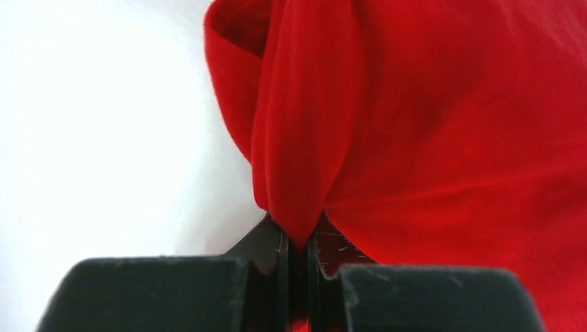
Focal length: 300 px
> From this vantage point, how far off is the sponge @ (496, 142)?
Not in the image
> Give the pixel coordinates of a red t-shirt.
(443, 137)
